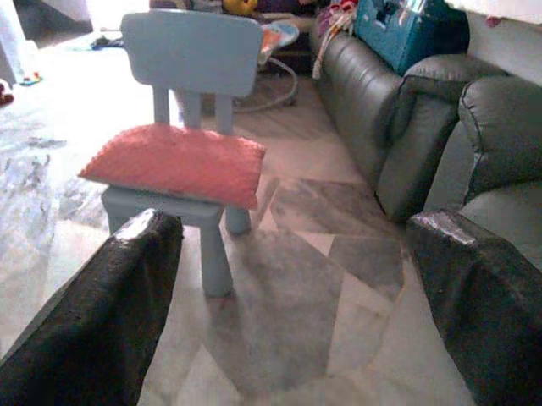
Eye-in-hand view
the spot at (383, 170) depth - 113.5cm
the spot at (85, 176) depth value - 78.9cm
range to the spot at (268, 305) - 90.8cm
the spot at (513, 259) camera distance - 7.1cm
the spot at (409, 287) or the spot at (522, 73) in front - The spot at (522, 73)
